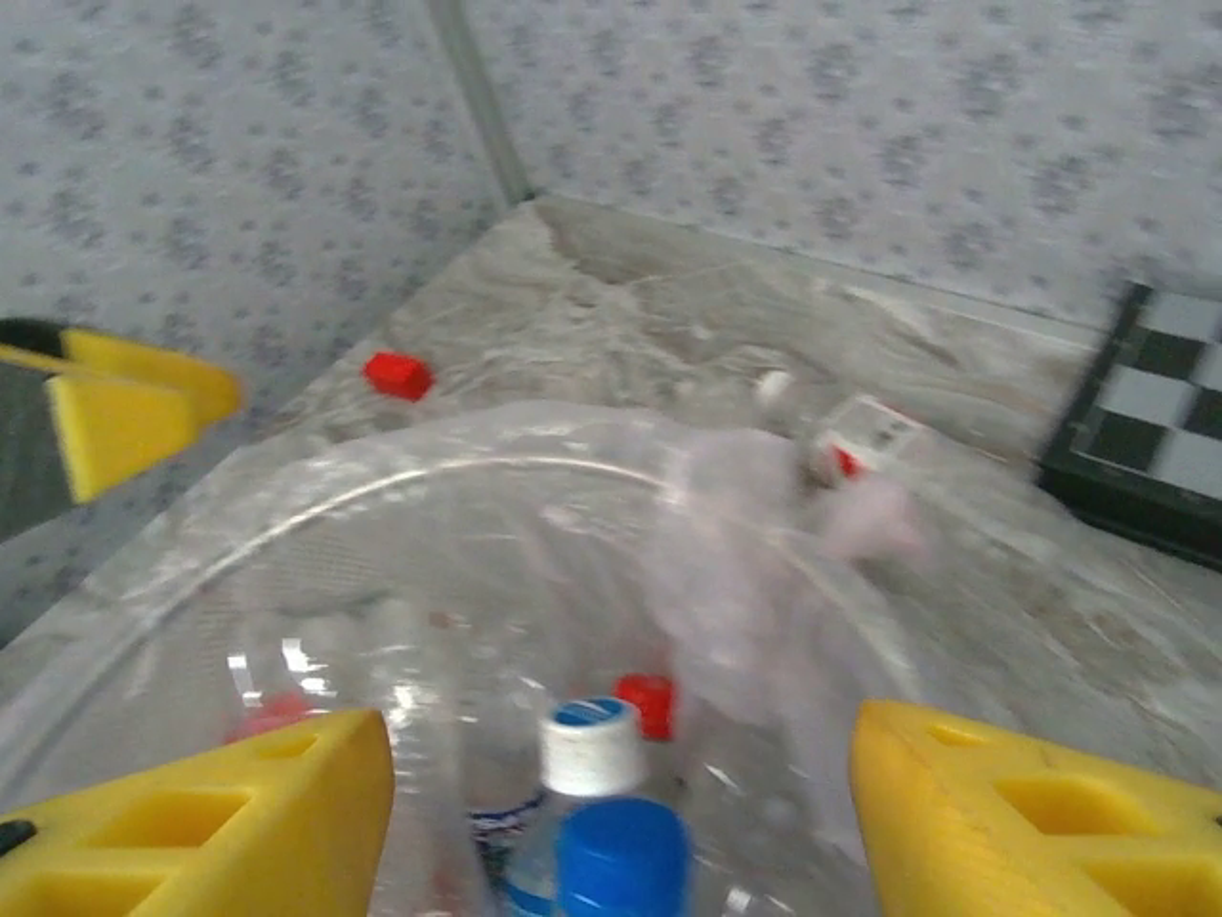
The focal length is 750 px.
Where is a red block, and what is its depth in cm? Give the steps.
Pixel: (398, 375)
Endpoints: (364, 367), (432, 384)
Size in pixels = sqrt((432 - 364)**2 + (384 - 367)**2) = 70 px
True size ~ 6.8 cm
Depth = focal length * true size / size in pixels = 750 * 6.8 / 70 = 72.9 cm
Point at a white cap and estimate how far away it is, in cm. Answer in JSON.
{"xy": [589, 746], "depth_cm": 22.4}
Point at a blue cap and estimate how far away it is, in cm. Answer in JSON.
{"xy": [621, 860], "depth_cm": 16.3}
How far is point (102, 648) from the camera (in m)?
0.222
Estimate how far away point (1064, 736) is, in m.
0.391
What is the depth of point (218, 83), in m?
0.654
